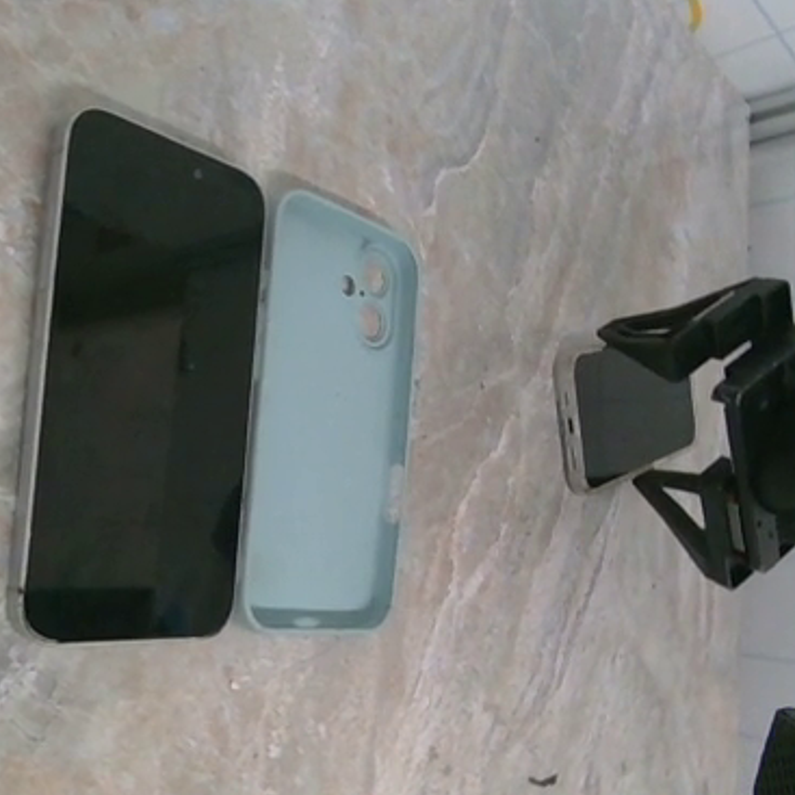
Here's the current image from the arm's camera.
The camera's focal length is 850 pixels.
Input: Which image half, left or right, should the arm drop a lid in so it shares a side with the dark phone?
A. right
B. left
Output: B. left
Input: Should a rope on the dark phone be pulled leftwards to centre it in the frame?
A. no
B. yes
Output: A. no
